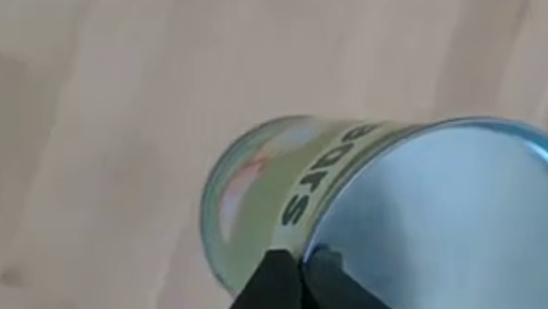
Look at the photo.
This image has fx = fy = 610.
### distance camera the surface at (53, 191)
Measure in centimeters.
Somewhere near 35.6 centimeters.

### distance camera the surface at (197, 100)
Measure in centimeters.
Somewhere near 38.4 centimeters.

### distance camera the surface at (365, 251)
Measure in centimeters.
Somewhere near 11.8 centimeters.

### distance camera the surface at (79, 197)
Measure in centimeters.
Somewhere near 36.1 centimeters.

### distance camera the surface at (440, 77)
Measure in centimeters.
Somewhere near 44.0 centimeters.

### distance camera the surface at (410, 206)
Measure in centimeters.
Somewhere near 12.0 centimeters.

